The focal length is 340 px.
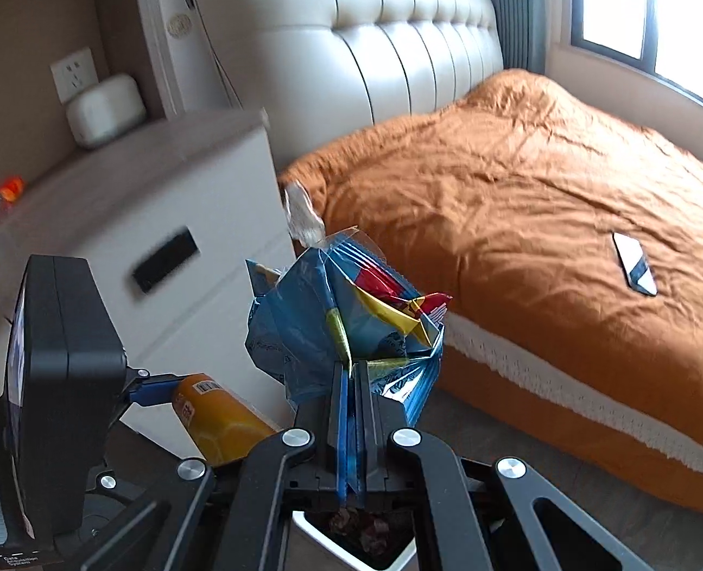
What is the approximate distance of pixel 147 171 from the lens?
23.7 centimetres

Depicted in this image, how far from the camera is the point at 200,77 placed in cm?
52.3

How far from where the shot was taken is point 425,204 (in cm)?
61.8

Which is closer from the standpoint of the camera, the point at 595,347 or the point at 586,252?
the point at 595,347

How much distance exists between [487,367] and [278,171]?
0.575m

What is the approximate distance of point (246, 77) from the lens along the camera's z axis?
0.534 m

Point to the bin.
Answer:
(379, 560)

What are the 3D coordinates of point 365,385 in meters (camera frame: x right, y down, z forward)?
(0.004, 0.032, 0.103)

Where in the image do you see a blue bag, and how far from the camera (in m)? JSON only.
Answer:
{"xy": [336, 327], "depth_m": 0.126}

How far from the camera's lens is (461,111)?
1029 millimetres

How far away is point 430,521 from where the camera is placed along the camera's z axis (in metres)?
0.051

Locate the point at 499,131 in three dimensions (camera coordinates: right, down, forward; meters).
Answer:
(0.469, -0.492, 0.904)

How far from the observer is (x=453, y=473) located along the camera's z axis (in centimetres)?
6.4

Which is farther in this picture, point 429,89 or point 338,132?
point 429,89

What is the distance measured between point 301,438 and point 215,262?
1.041ft

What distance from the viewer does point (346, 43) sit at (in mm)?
629

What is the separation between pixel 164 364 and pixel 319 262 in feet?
0.993

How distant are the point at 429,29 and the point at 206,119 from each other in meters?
0.988

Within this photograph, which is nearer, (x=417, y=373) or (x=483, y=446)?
(x=417, y=373)
